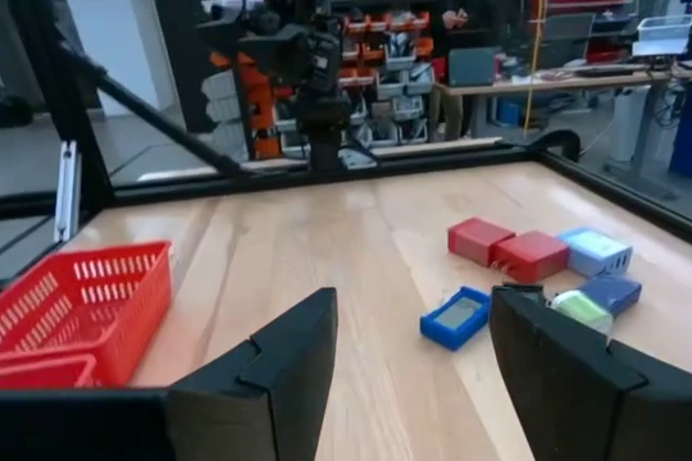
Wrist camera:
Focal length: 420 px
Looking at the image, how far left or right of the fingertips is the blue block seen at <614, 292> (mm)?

188 millimetres to the right or so.

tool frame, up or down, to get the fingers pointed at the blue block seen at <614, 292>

Move the gripper down.

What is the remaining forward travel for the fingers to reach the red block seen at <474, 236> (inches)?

12 inches ahead.

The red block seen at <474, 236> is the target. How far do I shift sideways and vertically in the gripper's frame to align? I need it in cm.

Move the gripper 9 centimetres to the right and 10 centimetres down.

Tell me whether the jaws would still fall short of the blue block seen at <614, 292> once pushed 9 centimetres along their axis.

yes

